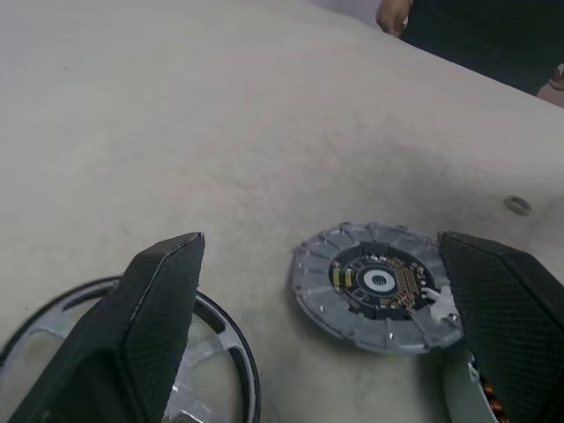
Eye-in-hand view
Relative to the camera, the spot at pixel (291, 255) sits at a depth of 7.8 in.
Comparing the spoked rotor at (211, 343) with the spot at pixel (228, 151), the nearer to the camera is the spoked rotor at (211, 343).
The lid at (379, 282) has a depth from the camera of 6.2 in.
Of the spot at pixel (538, 305) and the spot at pixel (14, 356), the camera is farther from the spot at pixel (14, 356).
